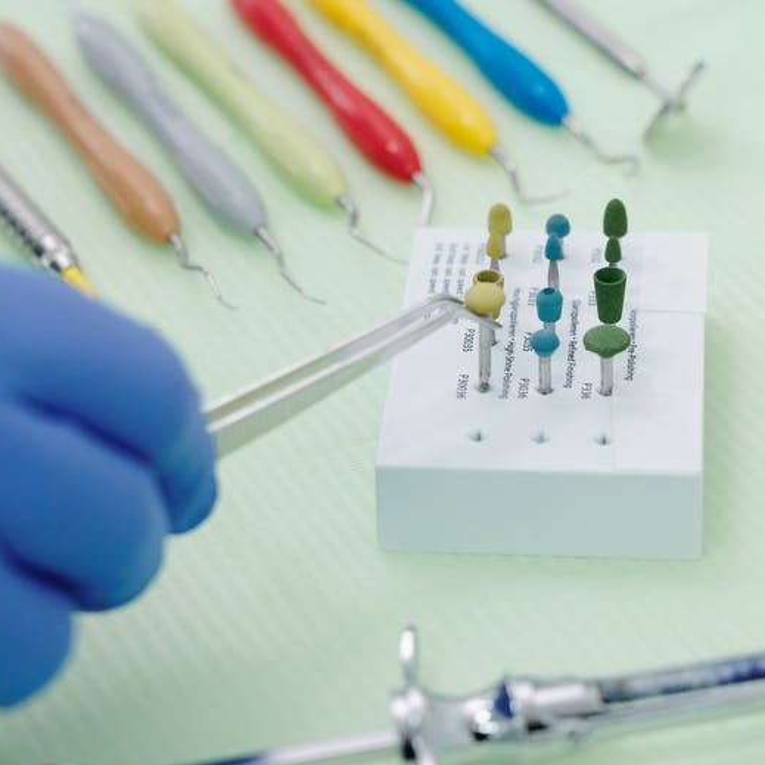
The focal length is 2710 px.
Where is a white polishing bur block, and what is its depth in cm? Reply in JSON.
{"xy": [556, 434], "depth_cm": 43.2}
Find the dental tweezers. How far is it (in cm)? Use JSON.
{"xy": [325, 375], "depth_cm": 42.0}
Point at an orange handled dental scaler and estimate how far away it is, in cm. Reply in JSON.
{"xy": [95, 146], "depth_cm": 50.7}
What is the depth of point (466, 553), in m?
0.435
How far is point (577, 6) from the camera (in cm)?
54.9
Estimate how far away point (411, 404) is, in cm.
43.6
